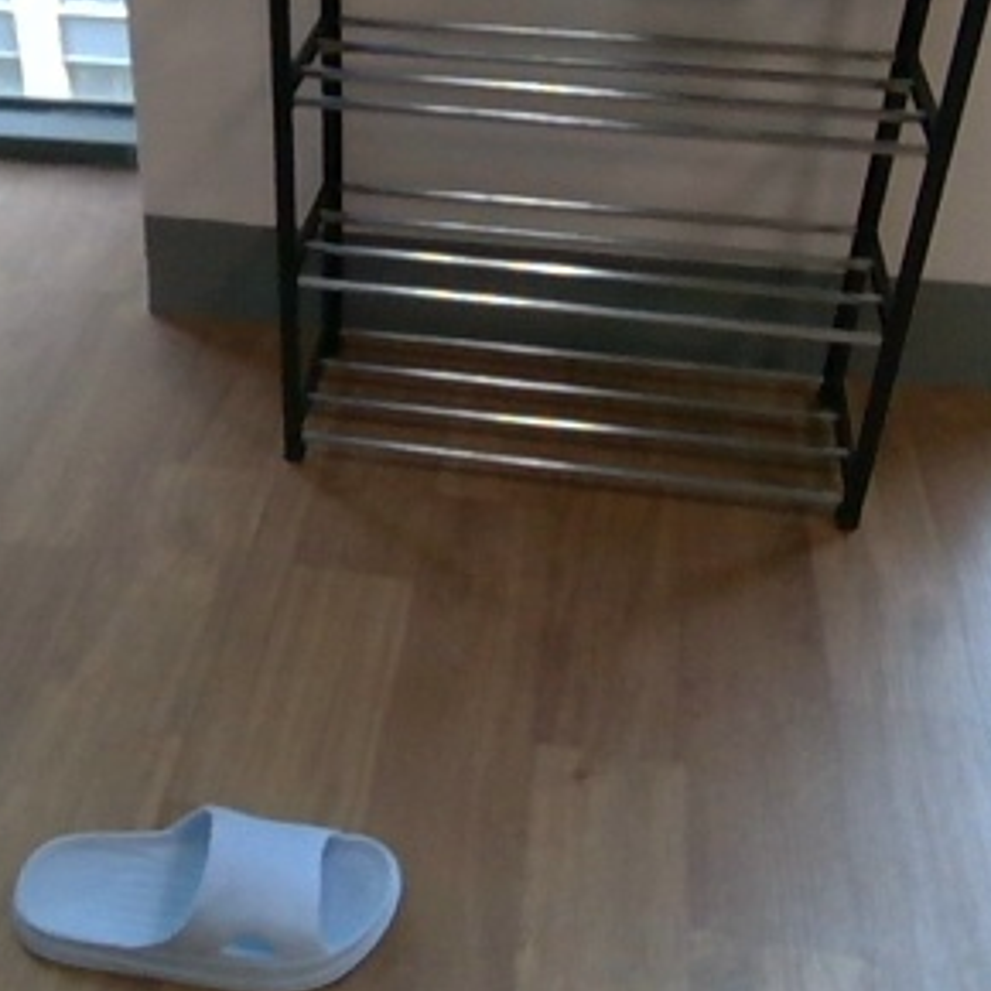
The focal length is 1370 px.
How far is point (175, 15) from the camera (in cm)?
118.6
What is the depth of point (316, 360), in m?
1.24
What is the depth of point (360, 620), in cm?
99.6
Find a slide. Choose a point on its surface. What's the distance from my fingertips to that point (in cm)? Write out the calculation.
Where the fingertips would meet: at (435, 636), depth ≈ 10.0 cm
Slide: at (213, 900), depth ≈ 76.6 cm
Forward = object depth − fingertip depth = 76.6 − 10.0 = 66.6 cm
Right of the fingertips ≈ -7.3 cm
Down from the fingertips ≈ 30.0 cm
Distance = √(forward² + right² + down²) = √(66.6² + (-7.3)² + 30.0²) = 73.4 cm
